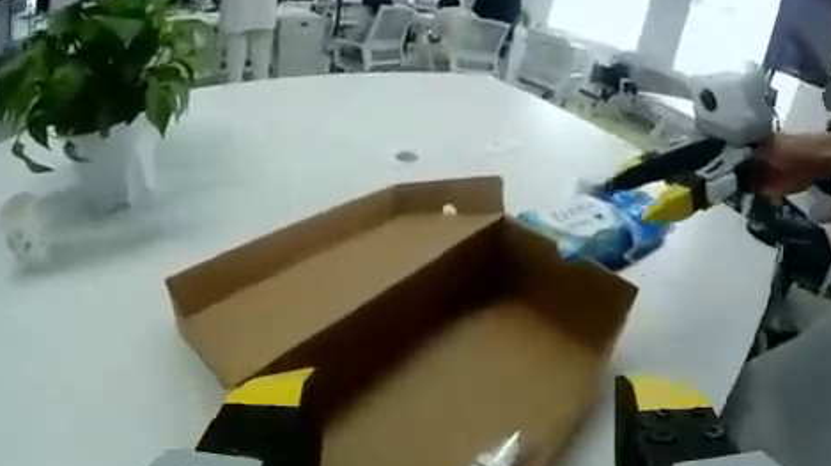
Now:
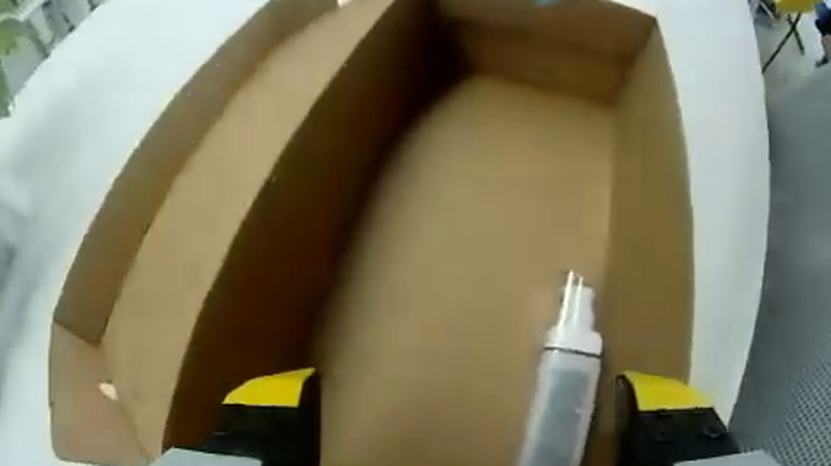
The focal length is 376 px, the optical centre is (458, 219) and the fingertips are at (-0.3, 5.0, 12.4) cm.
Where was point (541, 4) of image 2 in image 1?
[566, 263]
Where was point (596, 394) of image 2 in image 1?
out of view
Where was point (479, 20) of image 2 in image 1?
[524, 260]
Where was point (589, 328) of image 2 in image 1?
[508, 464]
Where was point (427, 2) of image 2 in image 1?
[496, 238]
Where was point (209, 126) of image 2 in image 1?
[328, 246]
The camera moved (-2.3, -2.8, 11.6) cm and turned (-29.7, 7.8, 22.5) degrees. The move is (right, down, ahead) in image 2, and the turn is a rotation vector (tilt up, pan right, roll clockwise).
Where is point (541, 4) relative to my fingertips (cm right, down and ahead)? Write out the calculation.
Match in image 1: (566, 263)
Lens distortion: too large to triangulate
Depth ~ 20.7 cm
Right of the camera ~ 5.2 cm
Down from the camera ~ -13.6 cm
From the fingertips = (right, down, depth) - fingertips = (5.2, -13.6, 20.7) - (-0.3, 5.0, 12.4) = (5.5, -18.6, 8.3) cm
Between the fingers? no
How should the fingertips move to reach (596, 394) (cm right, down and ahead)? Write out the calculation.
Match in image 1: out of view, so can't triangulate
Depth ~ 15.4 cm
Right of the camera ~ 6.4 cm
Down from the camera ~ 8.2 cm
From the fingertips = (right, down, depth) - fingertips = (6.4, 8.2, 15.4) - (-0.3, 5.0, 12.4) = (6.7, 3.2, 3.0) cm
Between the fingers? no
